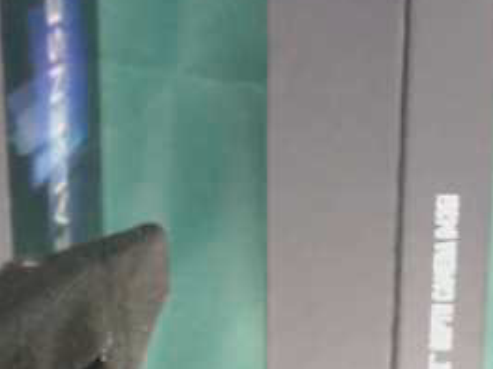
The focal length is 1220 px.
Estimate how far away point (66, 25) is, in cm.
32.6
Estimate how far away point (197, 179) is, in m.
0.373
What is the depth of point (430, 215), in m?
0.279
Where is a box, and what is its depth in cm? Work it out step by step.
Pixel: (383, 34)
Endpoints: (268, 213), (490, 216)
Apparent size = sqrt((490 - 268)^2 + (216 - 213)^2) = 222 px
Physical size ≈ 5.1 cm
Distance from the camera = focal length * physical size / apparent size = 1220 * 5.1 / 222 = 28.0 cm
